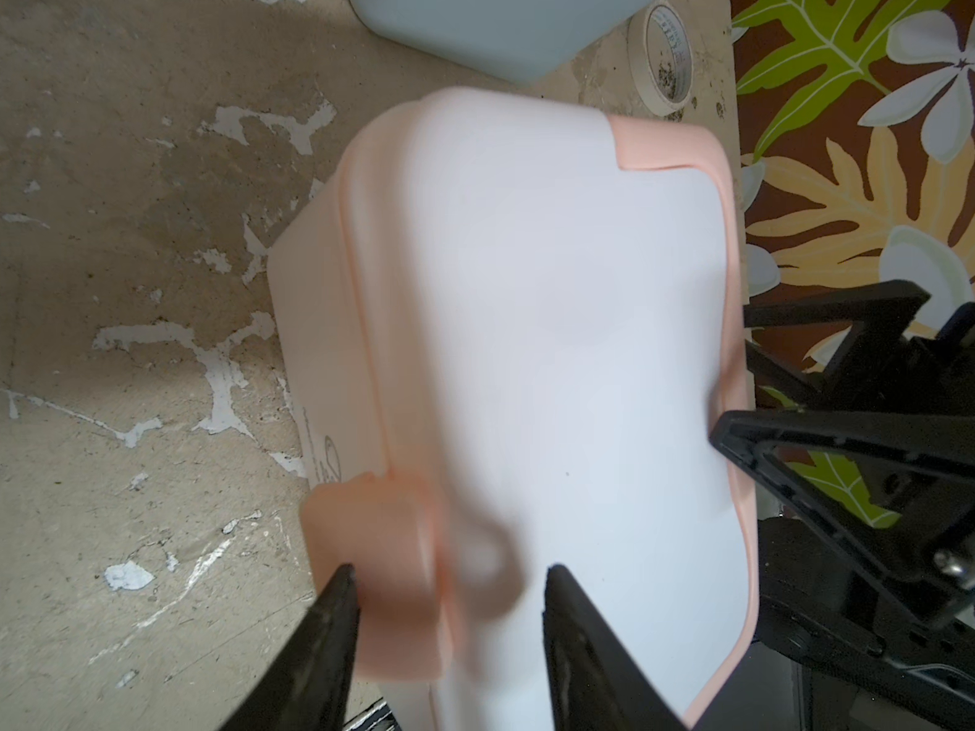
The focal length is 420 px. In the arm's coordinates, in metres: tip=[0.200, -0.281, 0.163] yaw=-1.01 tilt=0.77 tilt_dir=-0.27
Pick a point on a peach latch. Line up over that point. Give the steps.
Peach latch: pixel (371, 553)
Going straight down, the gripper lands at: (454, 590)
Error right in the image ≈ -0.017 m
Error up in the image ≈ 0.010 m
Image right, in the arm's axes = (cos(yaw), sin(yaw)) = (cos(-1.01), sin(-1.01)) = (0.532, -0.847)
Image up, in the arm's axes = (-sin(yaw), cos(yaw)) = (0.847, 0.532)
Move = error right × image right + error up × image up = -0.017 × (0.532, -0.847) + 0.010 × (0.847, 0.532) = (-0.001, 0.020) m
Goal = tip + move = (0.200, -0.281) + (-0.001, 0.020) = (0.199, -0.261) m
Length of the move = √((-0.001)² + 0.020²) = 0.02002 m
Lined up before moving (within 0.02 m)? 0.02002 ≥ 0.02, so no
